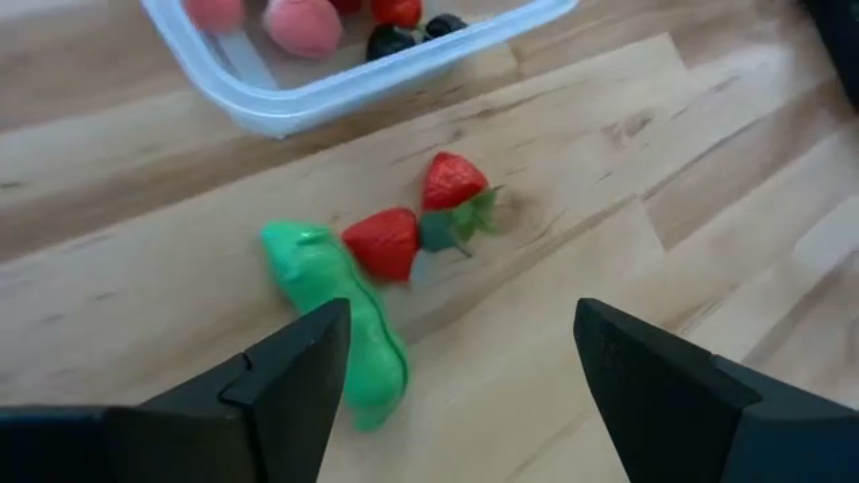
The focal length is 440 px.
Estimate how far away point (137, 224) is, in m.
0.167
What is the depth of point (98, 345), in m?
0.156
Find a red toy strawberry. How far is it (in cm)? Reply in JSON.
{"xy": [380, 239], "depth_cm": 18.0}
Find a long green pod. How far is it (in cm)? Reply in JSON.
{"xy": [314, 269], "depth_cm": 16.6}
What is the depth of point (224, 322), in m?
0.174
